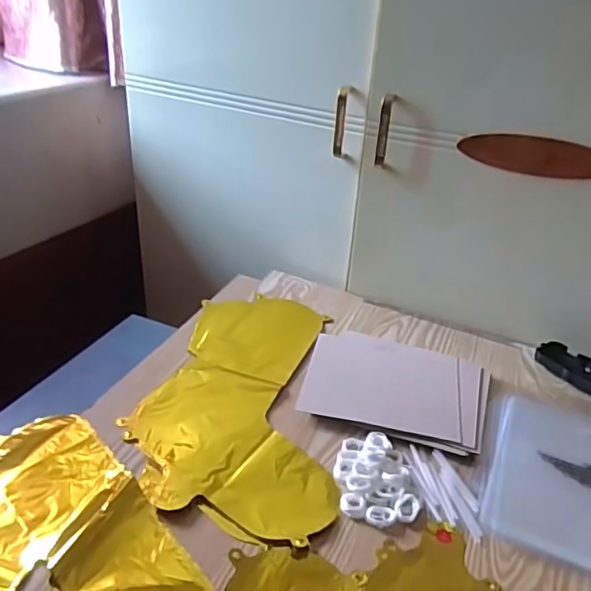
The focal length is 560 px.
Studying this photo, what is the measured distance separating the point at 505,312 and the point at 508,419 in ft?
0.748

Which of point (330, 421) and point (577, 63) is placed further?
point (577, 63)

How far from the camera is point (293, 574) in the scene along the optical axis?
0.503 meters

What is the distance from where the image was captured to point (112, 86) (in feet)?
3.951

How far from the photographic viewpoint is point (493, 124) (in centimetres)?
115.9

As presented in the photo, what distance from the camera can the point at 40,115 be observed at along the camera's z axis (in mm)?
1085

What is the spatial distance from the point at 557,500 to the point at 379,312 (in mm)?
389

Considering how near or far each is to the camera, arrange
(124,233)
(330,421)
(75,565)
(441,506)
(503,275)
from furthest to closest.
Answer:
(124,233) → (503,275) → (330,421) → (441,506) → (75,565)

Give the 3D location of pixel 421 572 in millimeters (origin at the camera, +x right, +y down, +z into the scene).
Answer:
(115, 253, 516)

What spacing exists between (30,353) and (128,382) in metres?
0.645

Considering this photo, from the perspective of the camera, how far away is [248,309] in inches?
34.53

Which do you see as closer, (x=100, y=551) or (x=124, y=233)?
(x=100, y=551)

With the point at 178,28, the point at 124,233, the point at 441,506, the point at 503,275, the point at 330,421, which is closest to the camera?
the point at 441,506

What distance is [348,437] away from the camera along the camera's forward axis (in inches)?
25.81

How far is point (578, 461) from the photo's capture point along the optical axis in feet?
2.101

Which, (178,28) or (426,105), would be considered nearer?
(178,28)

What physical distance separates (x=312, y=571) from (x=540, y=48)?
1.005 metres

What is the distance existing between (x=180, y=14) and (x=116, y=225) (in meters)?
0.529

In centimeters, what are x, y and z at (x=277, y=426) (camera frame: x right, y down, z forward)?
(-2.1, 15.4, 66.6)

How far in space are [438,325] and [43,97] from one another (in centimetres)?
84.7

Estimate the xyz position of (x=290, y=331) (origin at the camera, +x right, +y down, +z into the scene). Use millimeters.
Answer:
(-7, 53, 835)

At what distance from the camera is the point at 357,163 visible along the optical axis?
84.9cm

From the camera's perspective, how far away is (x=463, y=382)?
73.8cm
